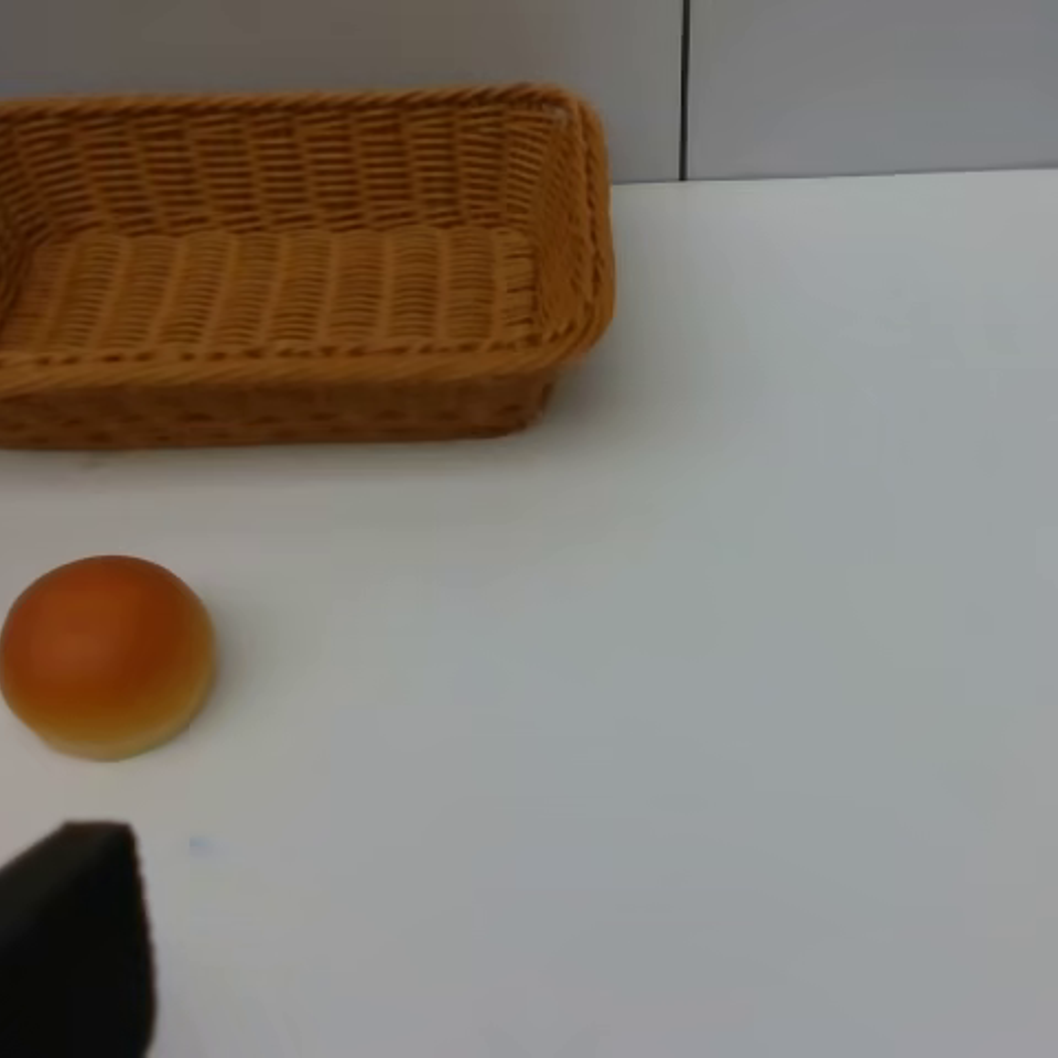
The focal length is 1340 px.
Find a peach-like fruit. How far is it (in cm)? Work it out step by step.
Position in the image: (109, 653)
Edges: (105, 556), (105, 759)
Size in the image = 759 − 556 = 203 px
Physical size ≈ 6.6 cm
Depth = focal length × physical size ÷ size in the image = 1340 × 6.6 ÷ 203 = 43.6 cm
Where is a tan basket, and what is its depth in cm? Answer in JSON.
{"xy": [263, 265], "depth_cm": 63.1}
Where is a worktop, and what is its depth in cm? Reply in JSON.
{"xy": [900, 554], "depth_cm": 51.0}
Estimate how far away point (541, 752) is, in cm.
45.2
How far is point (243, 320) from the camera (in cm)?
60.3
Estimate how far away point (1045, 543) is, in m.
0.51
